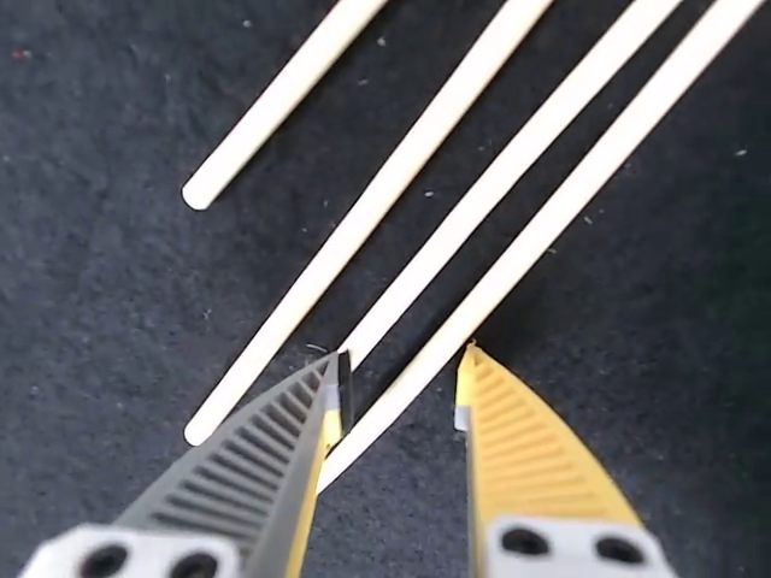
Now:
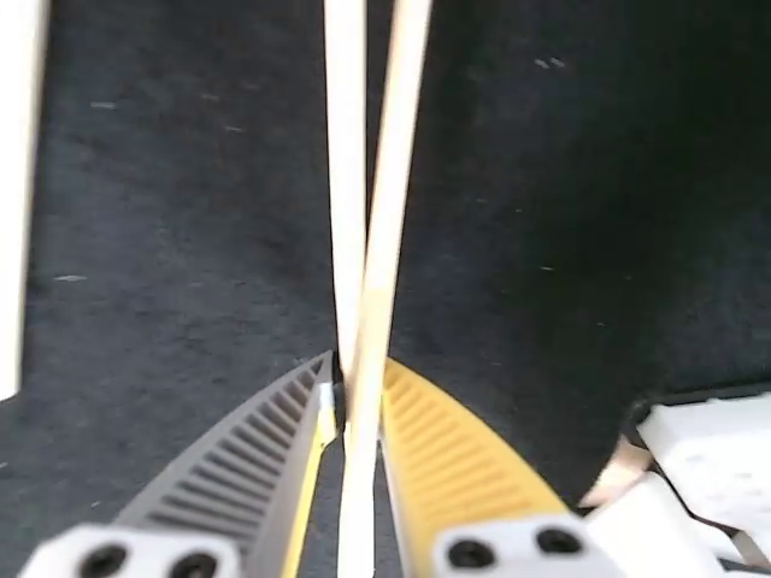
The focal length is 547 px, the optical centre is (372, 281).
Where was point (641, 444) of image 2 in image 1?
out of view
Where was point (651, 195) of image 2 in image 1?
out of view
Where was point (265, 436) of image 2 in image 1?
on the gripper
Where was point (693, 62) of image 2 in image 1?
out of view
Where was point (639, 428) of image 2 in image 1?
out of view
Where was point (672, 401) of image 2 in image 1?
out of view
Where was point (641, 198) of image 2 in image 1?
out of view
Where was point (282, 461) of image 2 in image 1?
on the gripper
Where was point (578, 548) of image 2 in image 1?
on the gripper
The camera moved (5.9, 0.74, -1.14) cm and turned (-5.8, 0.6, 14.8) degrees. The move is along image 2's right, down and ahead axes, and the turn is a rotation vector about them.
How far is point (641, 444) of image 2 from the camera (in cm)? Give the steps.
Match in image 1: out of view, so can't triangulate
Depth ~ 16.1 cm
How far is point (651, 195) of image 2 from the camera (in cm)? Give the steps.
Match in image 1: out of view, so can't triangulate
Depth ~ 12.7 cm
